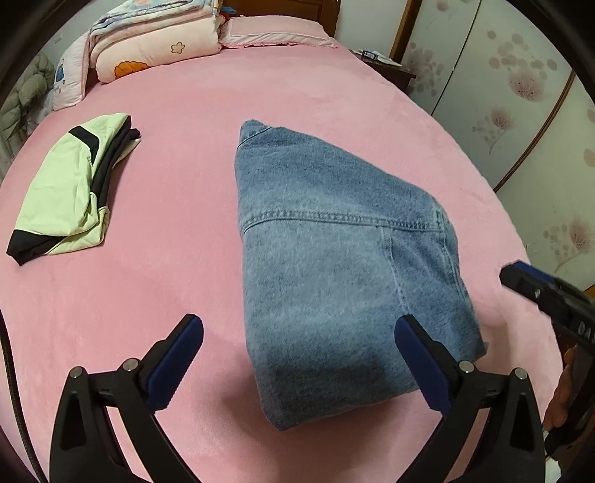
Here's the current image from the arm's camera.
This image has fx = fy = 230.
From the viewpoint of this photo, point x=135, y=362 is 0.062 metres away.
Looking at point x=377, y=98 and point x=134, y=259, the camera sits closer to point x=134, y=259.
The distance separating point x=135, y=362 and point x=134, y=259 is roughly 0.220 metres.
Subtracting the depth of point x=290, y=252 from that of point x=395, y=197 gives 0.066 metres.
